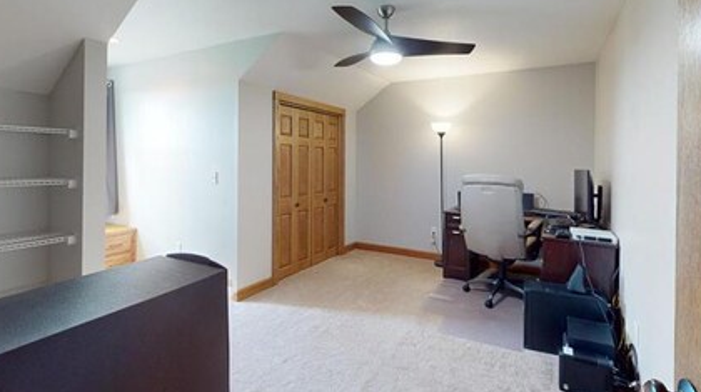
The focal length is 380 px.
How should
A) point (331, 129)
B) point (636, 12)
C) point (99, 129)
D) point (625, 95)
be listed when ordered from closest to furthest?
point (636, 12), point (625, 95), point (99, 129), point (331, 129)

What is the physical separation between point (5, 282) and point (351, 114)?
372 centimetres

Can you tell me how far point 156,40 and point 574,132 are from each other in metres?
4.27

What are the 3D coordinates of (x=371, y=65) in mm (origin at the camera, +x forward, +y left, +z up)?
(4077, -259, 1478)

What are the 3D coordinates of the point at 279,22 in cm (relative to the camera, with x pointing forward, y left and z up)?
(282, 53, 135)

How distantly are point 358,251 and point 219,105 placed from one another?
2.71 meters

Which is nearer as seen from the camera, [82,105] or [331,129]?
[82,105]

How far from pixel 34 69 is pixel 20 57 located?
0.41 feet

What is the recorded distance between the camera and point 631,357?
2.07 m

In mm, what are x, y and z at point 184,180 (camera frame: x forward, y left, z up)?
(3878, 1615, 180)

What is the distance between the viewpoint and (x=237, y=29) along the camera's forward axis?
3.00 metres

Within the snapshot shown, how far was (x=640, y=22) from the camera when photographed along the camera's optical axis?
6.02ft

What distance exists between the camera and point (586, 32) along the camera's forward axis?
2.82 metres

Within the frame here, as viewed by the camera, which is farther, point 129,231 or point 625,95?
point 129,231

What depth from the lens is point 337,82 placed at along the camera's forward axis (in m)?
4.21

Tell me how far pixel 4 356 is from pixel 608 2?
10.2 feet

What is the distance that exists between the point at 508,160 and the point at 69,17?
164 inches

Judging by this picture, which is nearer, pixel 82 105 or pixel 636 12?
pixel 636 12

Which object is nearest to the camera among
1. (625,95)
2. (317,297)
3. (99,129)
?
(625,95)

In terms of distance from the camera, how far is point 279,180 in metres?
4.05

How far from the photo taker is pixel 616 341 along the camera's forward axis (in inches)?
89.8

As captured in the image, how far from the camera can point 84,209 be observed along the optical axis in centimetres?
264

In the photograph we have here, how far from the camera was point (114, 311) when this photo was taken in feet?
2.14
